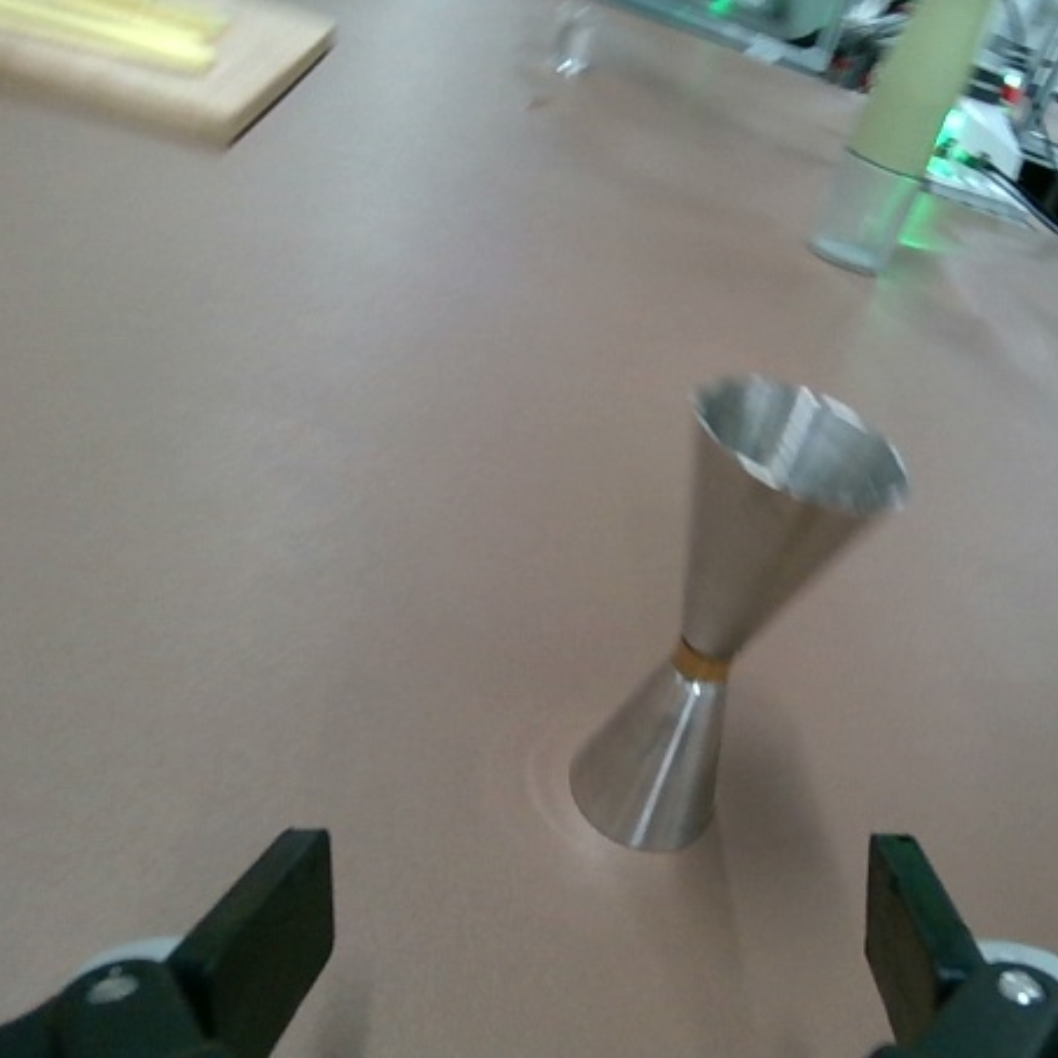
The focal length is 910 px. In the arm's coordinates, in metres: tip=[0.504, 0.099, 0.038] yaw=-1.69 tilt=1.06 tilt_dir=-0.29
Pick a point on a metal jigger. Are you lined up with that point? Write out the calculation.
Metal jigger: at (801, 450)
Going straight down, the gripper lands at: (543, 993)
Error right in the picture ≈ 0.029 m
Error up in the picture ≈ 0.070 m
Picture right, in the arm's axes = (cos(yaw), sin(yaw)) = (cos(-1.69), sin(-1.69)) = (-0.119, -0.993)
Picture up, in the arm's axes = (-sin(yaw), cos(yaw)) = (0.993, -0.119)
Move = error right × picture right + error up × picture up = 0.029 × (-0.119, -0.993) + 0.070 × (0.993, -0.119) = (0.066, -0.037) m
New position = tip + move = (0.504, 0.099) + (0.066, -0.037) = (0.570, 0.062) m
Length of the move = √(0.066² + (-0.037)²) = 0.076 m
Lined up (within 0.02 m)? 0.076 ≥ 0.02, so no
